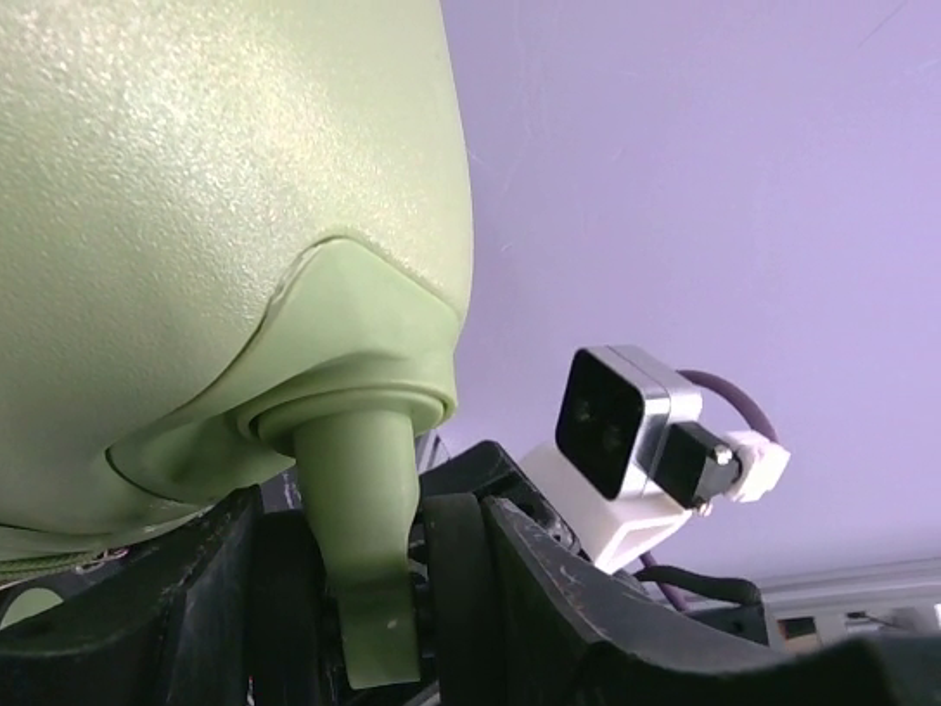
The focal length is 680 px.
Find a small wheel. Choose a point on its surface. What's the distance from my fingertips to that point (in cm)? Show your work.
Where the fingertips would meet: at (381, 509), depth: about 14.9 cm
Small wheel: at (289, 667), depth: about 11.9 cm
Forward = object depth - fingertip depth = 11.9 - 14.9 = -3.0 cm
Right of the fingertips: about -1.6 cm
Down from the fingertips: about 2.4 cm
Total distance = sqrt(forward^2 + right^2 + down^2) = sqrt((-3.0)^2 + (-1.6)^2 + 2.4^2) = 4.2 cm
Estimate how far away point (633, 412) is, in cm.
21.0
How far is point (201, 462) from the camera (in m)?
0.129
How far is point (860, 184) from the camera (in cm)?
46.2
